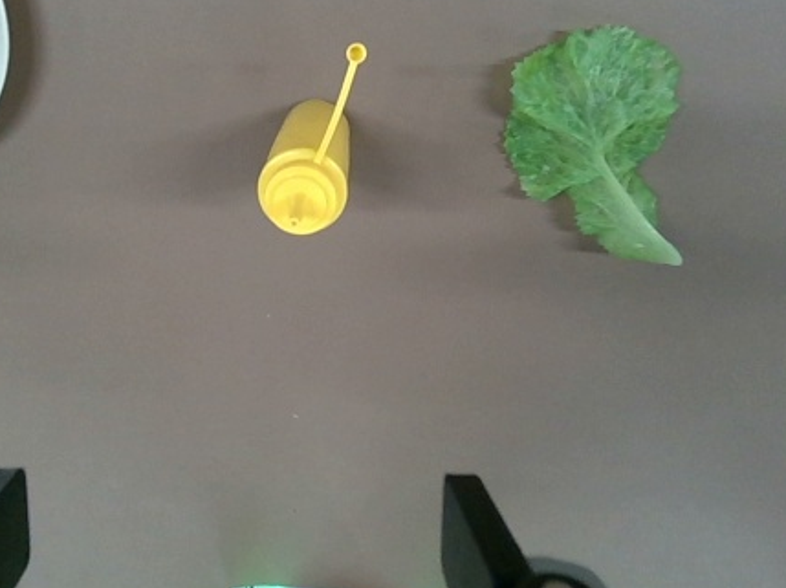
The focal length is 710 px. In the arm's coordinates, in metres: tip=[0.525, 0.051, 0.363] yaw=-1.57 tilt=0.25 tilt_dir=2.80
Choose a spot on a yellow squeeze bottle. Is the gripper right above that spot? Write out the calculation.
Yellow squeeze bottle: at (301, 180)
Where the gripper would land: (297, 208)
Gap right in the picture ≈ 0.001 m
Gap up in the picture ≈ 0.014 m
Picture right, in the arm's axes = (cos(yaw), sin(yaw)) = (cos(-1.57), sin(-1.57)) = (0.001, -1.000)
Picture up, in the arm's axes = (-sin(yaw), cos(yaw)) = (1.000, 0.001)
Move = gap right · picture right + gap up · picture up = 0.001 · (0.001, -1.000) + 0.014 · (1.000, 0.001) = (0.014, -0.001) m
Goal = tip + move = (0.525, 0.051) + (0.014, -0.001) = (0.539, 0.050) m
Distance to move = √(0.014² + (-0.001)²) = 0.014 m
Lined up (within 0.02 m)? 0.014 < 0.02, so yes
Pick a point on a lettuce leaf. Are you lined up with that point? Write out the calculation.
Lettuce leaf: at (596, 138)
Where the gripper would land: (297, 208)
Gap right in the picture ≈ 0.189 m
Gap up in the picture ≈ 0.010 m
Picture right, in the arm's axes = (cos(yaw), sin(yaw)) = (cos(-1.57), sin(-1.57)) = (0.001, -1.000)
Picture up, in the arm's axes = (-sin(yaw), cos(yaw)) = (1.000, 0.001)
Move = gap right · picture right + gap up · picture up = 0.189 · (0.001, -1.000) + 0.010 · (1.000, 0.001) = (0.010, -0.189) m
Goal = tip + move = (0.525, 0.051) + (0.010, -0.189) = (0.535, -0.138) m
Distance to move = √(0.010² + (-0.189)²) = 0.189 m
Lined up (within 0.02 m)? 0.189 ≥ 0.02, so no
